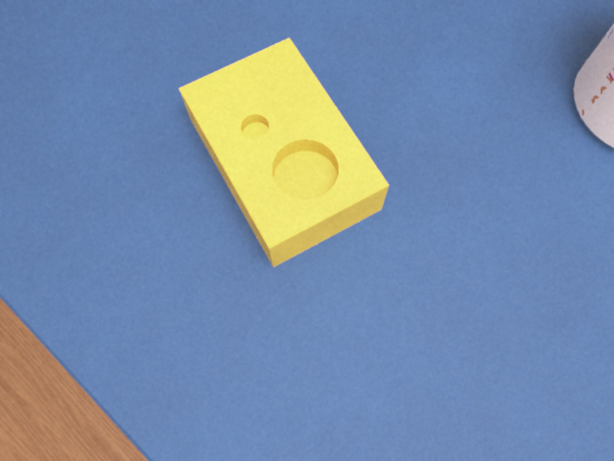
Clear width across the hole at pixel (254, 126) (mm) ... 14
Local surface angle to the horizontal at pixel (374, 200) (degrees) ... 90
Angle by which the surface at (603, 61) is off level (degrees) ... 90
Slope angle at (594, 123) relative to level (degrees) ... 90
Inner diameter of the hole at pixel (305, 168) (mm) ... 33
